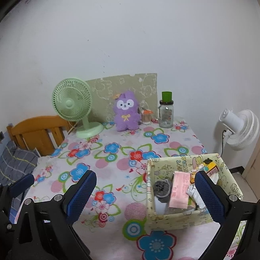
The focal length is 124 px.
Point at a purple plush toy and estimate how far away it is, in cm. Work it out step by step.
Location: (126, 113)
Opposite edges: (114, 112), (138, 109)
Span in the image = √((138 − 114)² + (112 − 109)²) = 24 px
True span ≈ 12.8 cm
Depth = focal length × true span ÷ span in the image = 124 × 12.8 ÷ 24 = 66.1 cm
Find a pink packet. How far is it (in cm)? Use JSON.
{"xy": [179, 190], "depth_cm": 24.5}
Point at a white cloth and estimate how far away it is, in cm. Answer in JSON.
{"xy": [194, 193], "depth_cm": 22.7}
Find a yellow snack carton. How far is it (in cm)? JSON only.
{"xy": [211, 166], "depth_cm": 25.3}
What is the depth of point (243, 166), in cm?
110.7
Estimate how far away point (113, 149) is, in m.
0.51
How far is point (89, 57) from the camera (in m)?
0.55
